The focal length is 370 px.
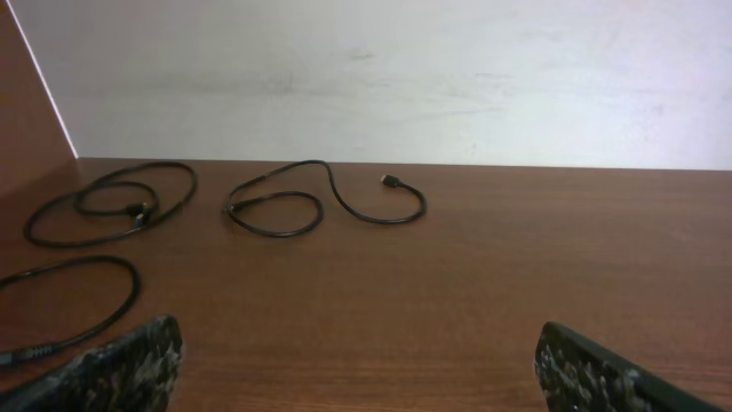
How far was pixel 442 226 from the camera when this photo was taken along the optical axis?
18.03 inches

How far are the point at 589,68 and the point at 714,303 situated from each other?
14.02 inches

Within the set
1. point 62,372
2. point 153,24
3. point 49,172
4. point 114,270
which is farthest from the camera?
point 49,172

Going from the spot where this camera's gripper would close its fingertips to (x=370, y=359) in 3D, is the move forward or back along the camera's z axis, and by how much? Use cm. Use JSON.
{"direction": "forward", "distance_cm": 19.7}

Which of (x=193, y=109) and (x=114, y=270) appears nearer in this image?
(x=114, y=270)

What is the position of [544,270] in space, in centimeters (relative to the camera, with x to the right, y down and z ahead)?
(18.5, 6.6, 38.4)

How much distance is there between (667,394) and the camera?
6.2 centimetres

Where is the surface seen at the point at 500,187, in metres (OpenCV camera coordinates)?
(0.198, -0.029, 0.550)

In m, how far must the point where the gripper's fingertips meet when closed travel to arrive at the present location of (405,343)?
0.227

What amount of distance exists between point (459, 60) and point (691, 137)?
0.395 meters

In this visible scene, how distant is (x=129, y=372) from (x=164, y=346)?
13 millimetres

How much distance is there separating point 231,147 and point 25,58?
326 mm

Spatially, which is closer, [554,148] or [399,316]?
[399,316]

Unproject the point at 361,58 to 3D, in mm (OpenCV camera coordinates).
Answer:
(-8, -221, 553)

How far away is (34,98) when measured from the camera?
1.901 ft

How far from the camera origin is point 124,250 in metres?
0.418

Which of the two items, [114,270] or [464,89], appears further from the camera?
[464,89]

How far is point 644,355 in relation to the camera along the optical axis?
293 millimetres

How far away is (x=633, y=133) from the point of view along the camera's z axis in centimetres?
58.4

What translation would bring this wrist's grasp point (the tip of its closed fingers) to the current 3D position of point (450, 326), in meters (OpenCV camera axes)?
(0.073, 0.070, 0.225)

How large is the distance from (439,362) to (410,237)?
17.2 centimetres

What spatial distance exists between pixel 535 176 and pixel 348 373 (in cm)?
44.1

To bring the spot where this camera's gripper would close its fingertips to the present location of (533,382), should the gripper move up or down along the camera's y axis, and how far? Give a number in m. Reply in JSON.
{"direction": "down", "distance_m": 0.097}

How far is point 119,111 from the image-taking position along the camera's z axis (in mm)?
612

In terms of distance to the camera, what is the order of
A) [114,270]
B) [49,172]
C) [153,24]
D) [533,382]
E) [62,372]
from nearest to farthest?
[62,372] < [533,382] < [114,270] < [153,24] < [49,172]

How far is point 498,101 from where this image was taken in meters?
0.573

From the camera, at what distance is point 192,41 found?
55.3 cm
